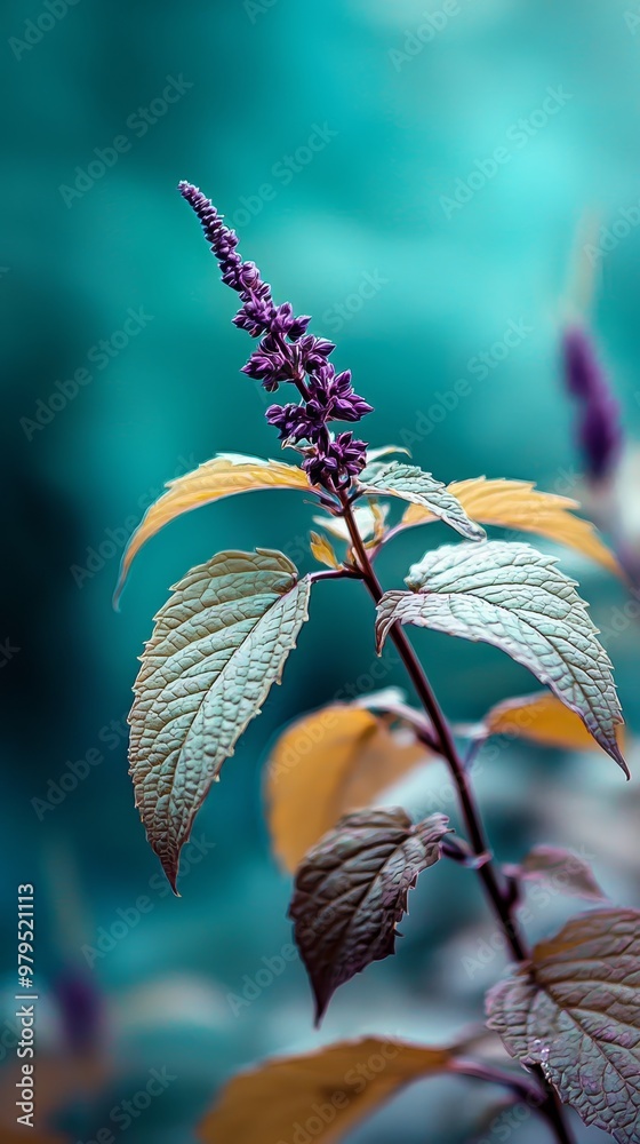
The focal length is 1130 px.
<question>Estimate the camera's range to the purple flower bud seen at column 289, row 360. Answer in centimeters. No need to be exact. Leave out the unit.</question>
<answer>26</answer>
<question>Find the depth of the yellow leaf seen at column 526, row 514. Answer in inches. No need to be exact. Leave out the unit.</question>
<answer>12</answer>
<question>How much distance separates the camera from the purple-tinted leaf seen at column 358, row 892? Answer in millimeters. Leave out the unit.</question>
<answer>282</answer>
